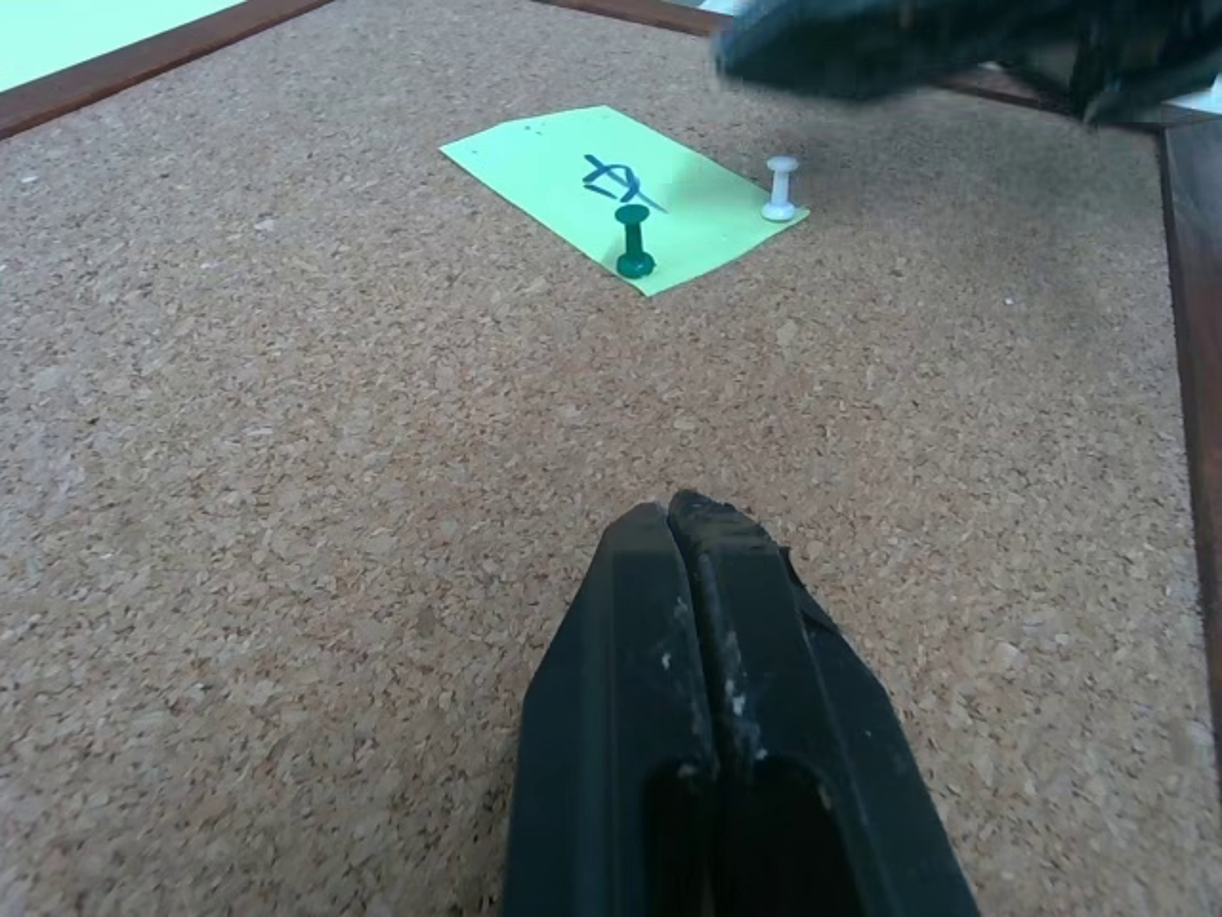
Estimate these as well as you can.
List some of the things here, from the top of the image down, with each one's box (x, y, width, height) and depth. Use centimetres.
cork board: [0, 0, 1222, 915]; 11.5 cm
green paper note: [441, 107, 367, 189]; 17.9 cm
white push pin: [762, 157, 36, 65]; 16.8 cm
green push pin: [615, 204, 40, 75]; 15.1 cm

